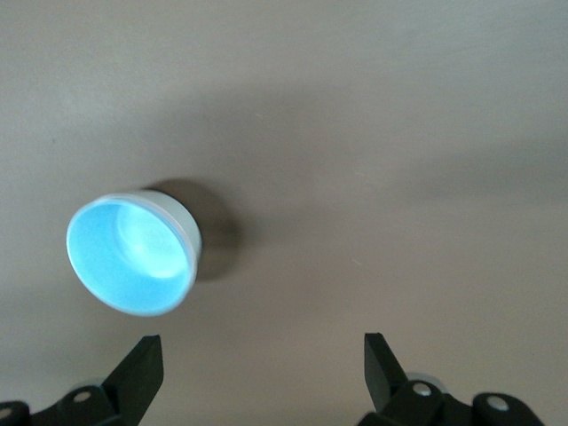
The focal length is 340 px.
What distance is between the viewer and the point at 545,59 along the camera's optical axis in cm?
25.1

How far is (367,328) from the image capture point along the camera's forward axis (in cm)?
37.1

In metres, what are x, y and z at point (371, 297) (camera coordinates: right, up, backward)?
(0.088, -0.086, -0.355)

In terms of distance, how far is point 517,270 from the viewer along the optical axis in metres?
0.319

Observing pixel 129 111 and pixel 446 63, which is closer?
pixel 446 63

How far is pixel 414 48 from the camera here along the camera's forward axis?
0.261 m

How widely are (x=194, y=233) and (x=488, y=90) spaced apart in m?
0.279

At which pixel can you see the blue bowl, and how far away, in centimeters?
(131, 255), 35.9 centimeters

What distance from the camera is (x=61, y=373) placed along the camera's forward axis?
0.474 metres

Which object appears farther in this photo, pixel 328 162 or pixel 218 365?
pixel 218 365

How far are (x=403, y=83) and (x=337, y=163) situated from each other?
0.083m

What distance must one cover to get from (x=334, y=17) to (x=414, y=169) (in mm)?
139

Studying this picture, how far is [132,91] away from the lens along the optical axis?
308 mm

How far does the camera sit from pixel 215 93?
298 millimetres

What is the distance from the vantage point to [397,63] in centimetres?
26.7

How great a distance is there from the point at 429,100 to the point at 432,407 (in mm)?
242

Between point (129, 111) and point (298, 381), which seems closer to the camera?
point (129, 111)

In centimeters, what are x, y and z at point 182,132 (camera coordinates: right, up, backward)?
(-9.6, 7.5, -31.6)
